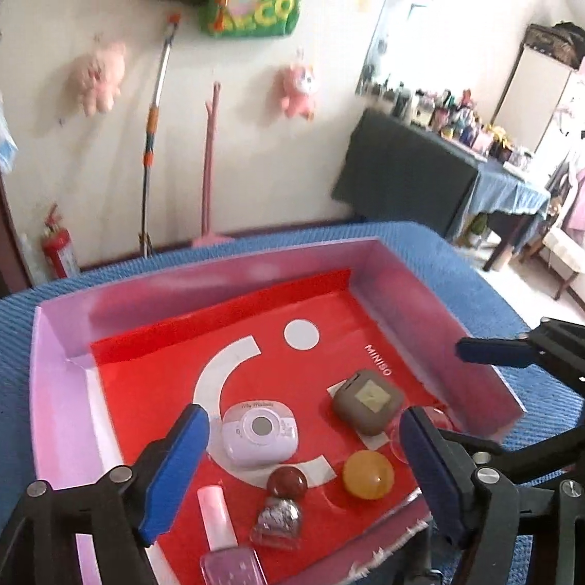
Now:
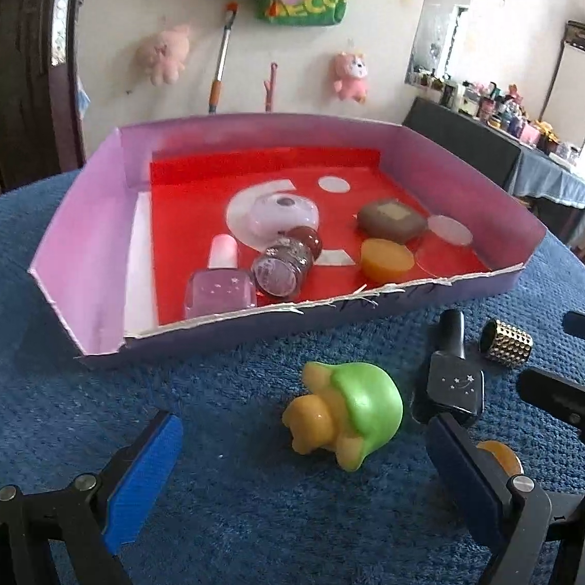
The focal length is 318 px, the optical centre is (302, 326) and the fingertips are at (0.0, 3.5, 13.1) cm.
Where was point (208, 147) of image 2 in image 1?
[153, 311]
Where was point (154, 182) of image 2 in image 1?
[100, 362]
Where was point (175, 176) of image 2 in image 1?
[123, 352]
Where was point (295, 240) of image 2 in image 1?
[285, 498]
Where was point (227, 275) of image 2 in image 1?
[234, 559]
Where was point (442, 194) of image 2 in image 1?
[418, 335]
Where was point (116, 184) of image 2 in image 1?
[61, 381]
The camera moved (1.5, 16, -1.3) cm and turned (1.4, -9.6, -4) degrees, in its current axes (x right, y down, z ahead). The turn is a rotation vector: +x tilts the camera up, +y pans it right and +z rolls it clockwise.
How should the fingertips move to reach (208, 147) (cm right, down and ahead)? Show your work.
In image 1: (153, 311)
Lens distortion: too large to triangulate
Estimated depth: about 26.2 cm
Right of the camera: about -9.0 cm
Down from the camera: about -17.2 cm
Offset = (right, down, depth) - fingertips = (-9.0, -17.2, 26.2) - (0.0, 3.5, 13.1) = (-9.0, -20.7, 13.1) cm
Between the fingers? no
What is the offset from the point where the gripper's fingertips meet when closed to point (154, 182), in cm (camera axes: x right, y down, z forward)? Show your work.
In image 1: (100, 362)
Lens distortion: too large to triangulate
Estimated depth: about 25.4 cm
Right of the camera: about -13.9 cm
Down from the camera: about -13.5 cm
Offset = (right, down, depth) - fingertips = (-13.9, -13.5, 25.4) - (0.0, 3.5, 13.1) = (-13.9, -17.0, 12.3) cm
Between the fingers? no
